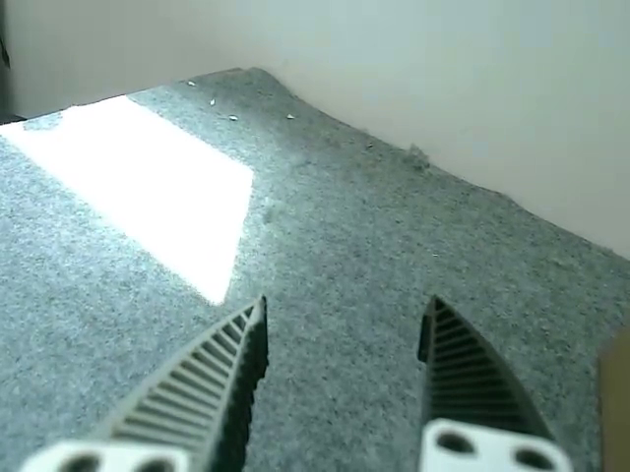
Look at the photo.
Looking through the camera, the point at (198, 223) is about 30.6 cm away.
The point at (338, 369) is at a depth of 24.4 cm.
From the lens, the point at (571, 102) is about 35.3 cm away.
